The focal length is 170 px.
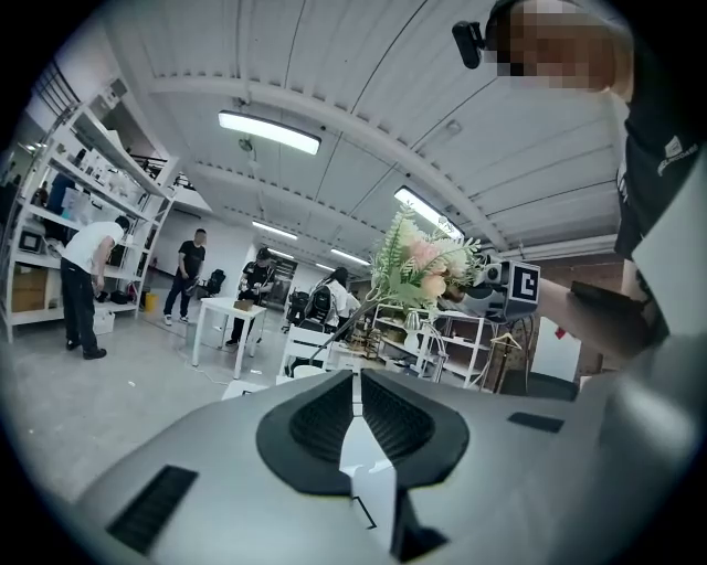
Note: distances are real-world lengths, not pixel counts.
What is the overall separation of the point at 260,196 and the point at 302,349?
3.295 m

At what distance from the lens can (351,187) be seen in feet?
7.822

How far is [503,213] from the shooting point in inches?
70.00

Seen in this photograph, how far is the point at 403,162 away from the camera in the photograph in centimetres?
150.6

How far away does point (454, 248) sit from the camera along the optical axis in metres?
0.208

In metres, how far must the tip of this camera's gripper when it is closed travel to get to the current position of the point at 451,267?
0.174

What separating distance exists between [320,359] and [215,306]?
3.838 ft

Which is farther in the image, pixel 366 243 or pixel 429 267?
pixel 366 243

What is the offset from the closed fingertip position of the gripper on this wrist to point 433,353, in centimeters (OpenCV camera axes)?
(139.2, 117.7, 261.5)

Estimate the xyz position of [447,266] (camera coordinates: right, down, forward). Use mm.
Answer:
(123, -26, 206)

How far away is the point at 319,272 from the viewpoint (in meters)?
4.643

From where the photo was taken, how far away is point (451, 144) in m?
1.230

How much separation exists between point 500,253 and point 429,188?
1736 millimetres

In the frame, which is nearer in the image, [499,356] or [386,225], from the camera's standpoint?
[499,356]

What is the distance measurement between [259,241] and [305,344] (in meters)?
4.326

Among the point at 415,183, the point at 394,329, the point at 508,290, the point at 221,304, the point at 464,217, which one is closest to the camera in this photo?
the point at 508,290

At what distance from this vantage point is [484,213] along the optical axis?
1980 millimetres

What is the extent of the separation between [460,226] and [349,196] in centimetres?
192.4

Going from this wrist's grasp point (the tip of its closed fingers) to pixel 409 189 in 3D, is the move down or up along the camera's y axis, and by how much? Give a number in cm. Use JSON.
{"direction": "up", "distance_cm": 114.6}

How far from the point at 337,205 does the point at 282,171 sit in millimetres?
1157

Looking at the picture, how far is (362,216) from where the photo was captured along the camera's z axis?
316.3cm

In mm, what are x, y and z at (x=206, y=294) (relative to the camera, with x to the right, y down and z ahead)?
(-4457, 250, 3971)

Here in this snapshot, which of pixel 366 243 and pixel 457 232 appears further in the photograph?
pixel 366 243

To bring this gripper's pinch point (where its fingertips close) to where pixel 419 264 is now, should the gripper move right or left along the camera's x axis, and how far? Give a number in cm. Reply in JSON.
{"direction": "right", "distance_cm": 7.0}

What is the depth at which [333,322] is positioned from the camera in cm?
185.8

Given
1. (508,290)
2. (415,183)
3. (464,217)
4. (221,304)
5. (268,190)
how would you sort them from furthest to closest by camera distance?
(268,190)
(464,217)
(415,183)
(221,304)
(508,290)

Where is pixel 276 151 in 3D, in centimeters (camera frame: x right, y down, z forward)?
(-112.1, -190.6, 185.1)
